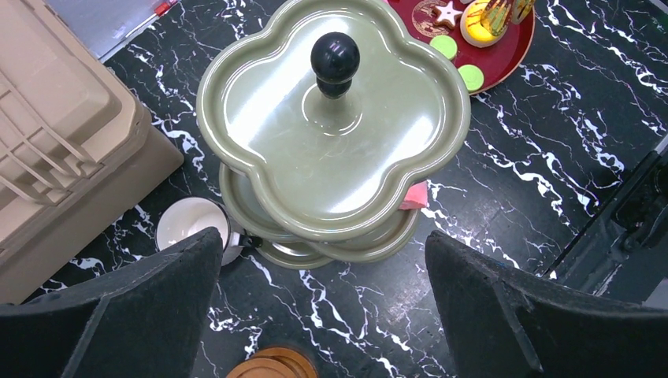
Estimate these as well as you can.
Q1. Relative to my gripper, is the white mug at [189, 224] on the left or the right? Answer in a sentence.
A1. Compared with the jaws, the white mug at [189, 224] is off to the left.

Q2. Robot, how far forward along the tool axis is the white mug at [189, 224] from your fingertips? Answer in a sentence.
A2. The approach depth from the fingertips to the white mug at [189, 224] is about 0.142 m.

